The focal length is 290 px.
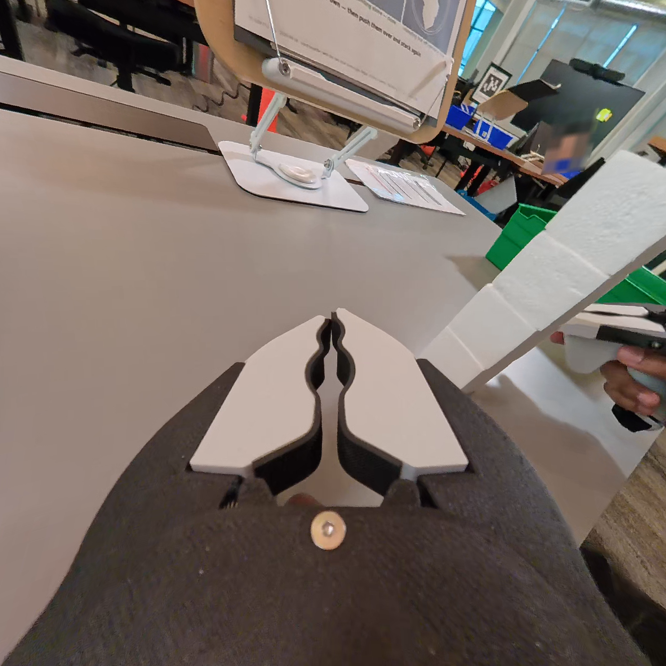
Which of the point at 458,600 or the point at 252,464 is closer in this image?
the point at 458,600

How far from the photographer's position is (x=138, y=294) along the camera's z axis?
0.221 meters

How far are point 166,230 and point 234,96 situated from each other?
13.146 ft

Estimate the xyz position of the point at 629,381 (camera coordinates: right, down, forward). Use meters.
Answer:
(0.288, 0.046, 0.282)

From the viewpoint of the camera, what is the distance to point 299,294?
0.291 metres

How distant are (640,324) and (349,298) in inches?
10.22

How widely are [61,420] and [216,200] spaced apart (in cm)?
28.6

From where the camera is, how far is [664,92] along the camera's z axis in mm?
4507

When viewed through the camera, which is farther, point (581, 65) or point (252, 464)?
point (581, 65)

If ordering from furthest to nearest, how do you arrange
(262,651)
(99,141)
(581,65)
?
(581,65) > (99,141) > (262,651)

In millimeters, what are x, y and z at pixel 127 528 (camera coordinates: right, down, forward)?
(-38, 36, 54)

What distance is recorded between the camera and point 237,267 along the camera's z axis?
0.282m

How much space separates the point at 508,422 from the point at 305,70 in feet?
1.331

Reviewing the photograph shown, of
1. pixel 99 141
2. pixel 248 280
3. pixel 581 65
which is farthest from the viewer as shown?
pixel 581 65

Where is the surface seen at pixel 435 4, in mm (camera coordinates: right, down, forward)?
(123, -393, 346)

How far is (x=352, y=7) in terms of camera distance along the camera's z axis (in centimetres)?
30.4

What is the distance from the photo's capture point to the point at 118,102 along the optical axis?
0.426 m

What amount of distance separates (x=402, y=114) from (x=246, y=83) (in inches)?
182.53

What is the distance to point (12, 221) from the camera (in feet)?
0.729

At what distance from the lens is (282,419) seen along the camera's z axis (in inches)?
2.93

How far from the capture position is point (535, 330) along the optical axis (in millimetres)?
201

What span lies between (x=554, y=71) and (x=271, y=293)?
23.148 feet

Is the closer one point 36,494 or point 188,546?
point 188,546
